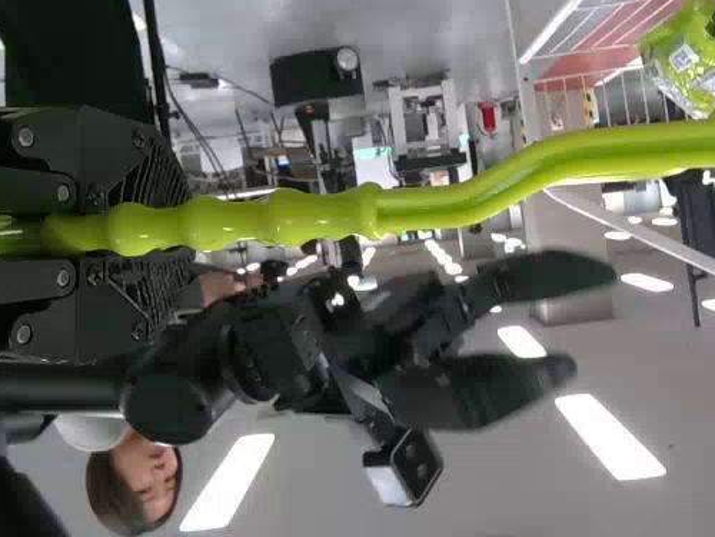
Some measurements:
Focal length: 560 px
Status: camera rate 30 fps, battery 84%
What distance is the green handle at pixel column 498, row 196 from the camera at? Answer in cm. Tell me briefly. Its depth is about 15 cm.
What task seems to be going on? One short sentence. A robot seems to be gripping and handling a long yellow-green handle.
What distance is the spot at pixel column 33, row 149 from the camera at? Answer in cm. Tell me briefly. About 14 cm from the camera.
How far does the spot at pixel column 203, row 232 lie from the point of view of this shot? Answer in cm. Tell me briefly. The depth is 15 cm.
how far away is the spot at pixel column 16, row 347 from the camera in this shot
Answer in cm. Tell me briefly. About 14 cm.
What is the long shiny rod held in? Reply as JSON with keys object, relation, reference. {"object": "yellow-green rod", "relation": "in", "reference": "black gripper jaws"}
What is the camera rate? 30 fps
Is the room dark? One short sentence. No, the room is lit by bright ceiling lights.
